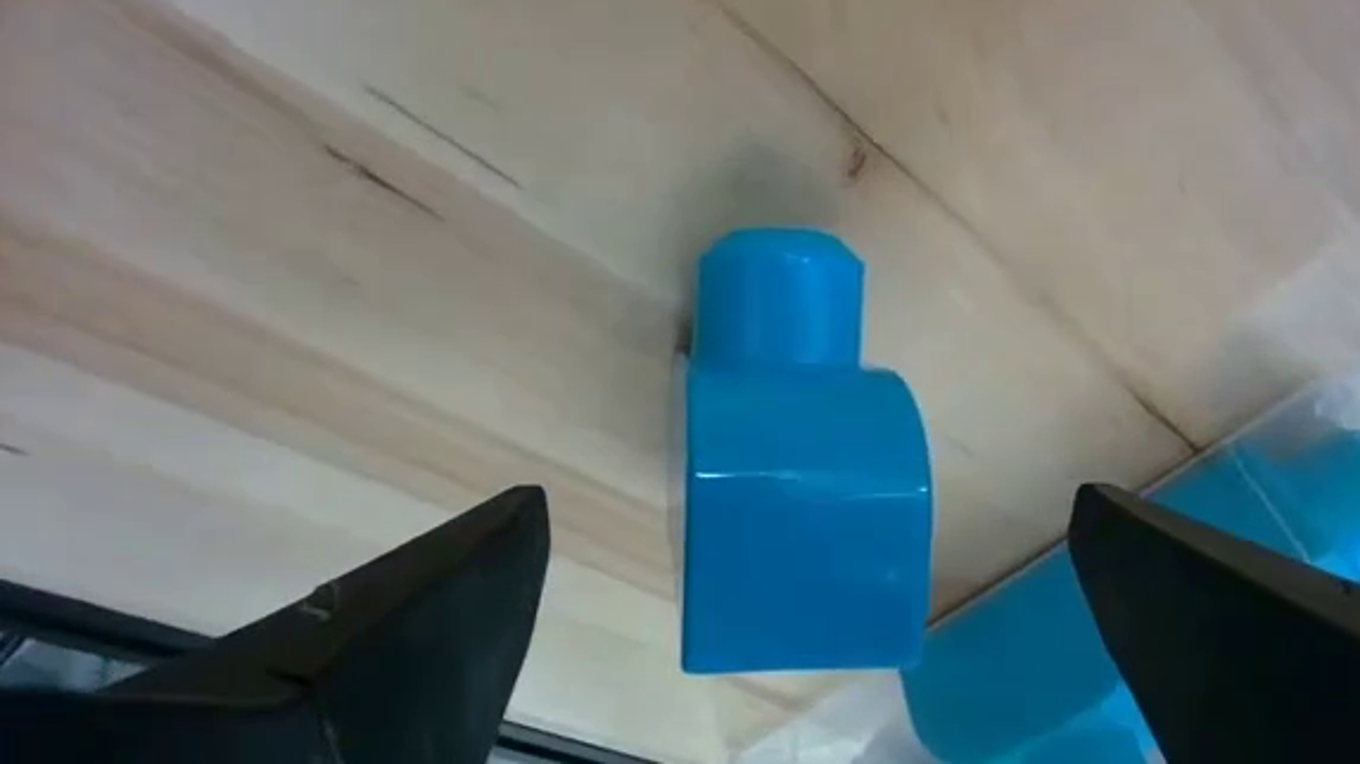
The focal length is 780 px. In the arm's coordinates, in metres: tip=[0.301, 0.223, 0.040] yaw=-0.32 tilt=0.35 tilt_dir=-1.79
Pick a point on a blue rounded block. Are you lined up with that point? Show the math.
Blue rounded block: at (810, 506)
Going straight down, the gripper lands at: (832, 524)
Gap right in the image ≈ -0.003 m
Gap up in the image ≈ 0.007 m
Image right, in the arm's axes = (cos(yaw), sin(yaw)) = (cos(-0.32), sin(-0.32)) = (0.949, -0.315)
Image up, in the arm's axes = (-sin(yaw), cos(yaw)) = (0.315, 0.949)
Move = gap right × image right + gap up × image up = -0.003 × (0.949, -0.315) + 0.007 × (0.315, 0.949) = (-0.001, 0.008) m
Goal = tip + move = (0.301, 0.223) + (-0.001, 0.008) = (0.300, 0.231) m
Distance to move = √((-0.001)² + 0.008²) = 0.008 m
Lined up (within 0.02 m)? 0.008 < 0.02, so yes
